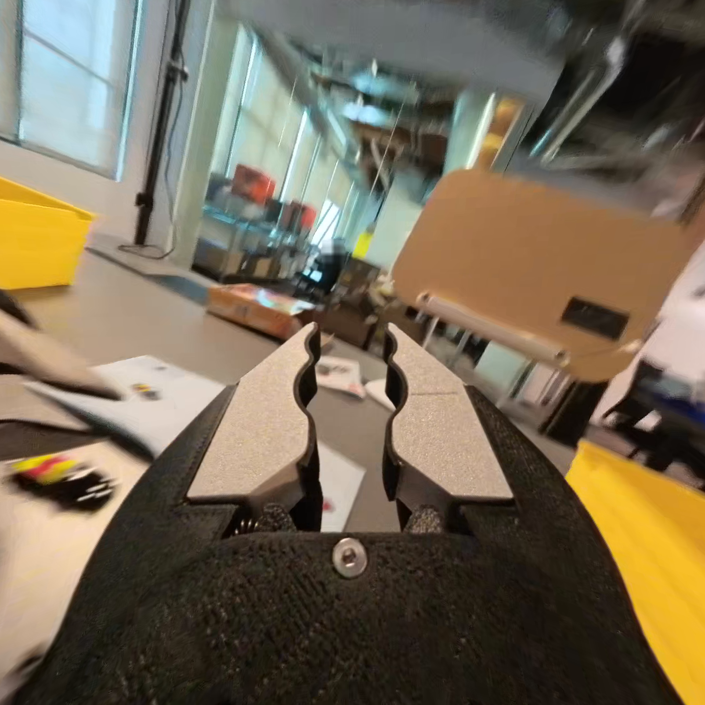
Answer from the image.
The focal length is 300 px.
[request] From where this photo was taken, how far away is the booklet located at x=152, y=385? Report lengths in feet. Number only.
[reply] 0.9
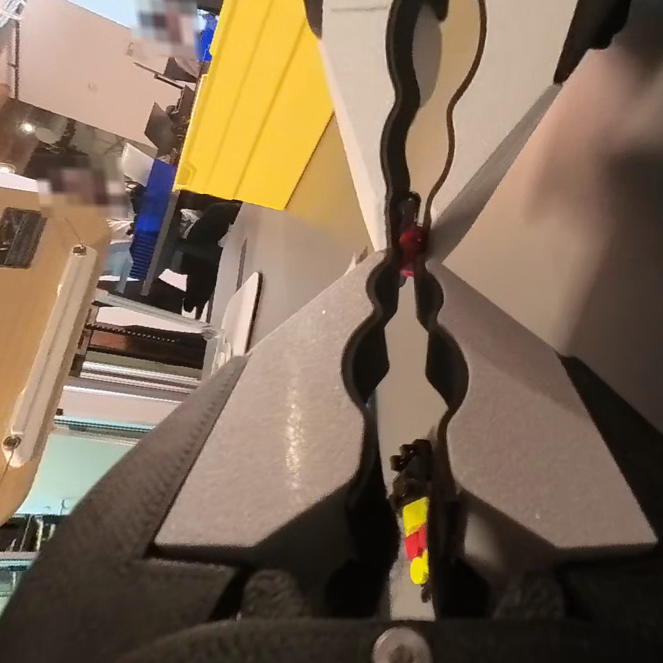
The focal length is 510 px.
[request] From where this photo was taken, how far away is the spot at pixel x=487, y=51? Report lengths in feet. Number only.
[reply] 0.4
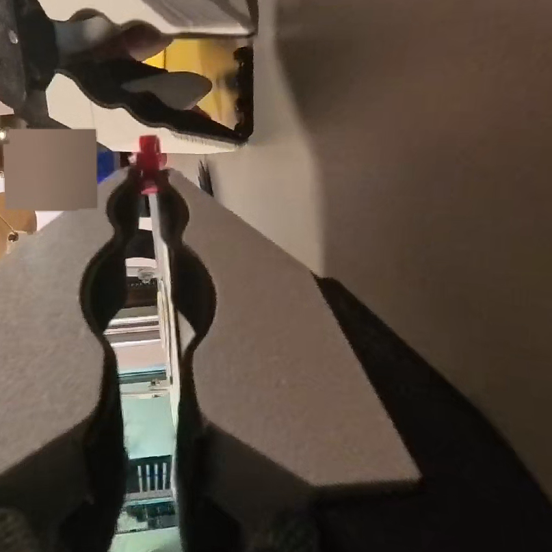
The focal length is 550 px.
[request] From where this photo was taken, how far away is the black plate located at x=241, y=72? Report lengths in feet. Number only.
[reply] 0.6
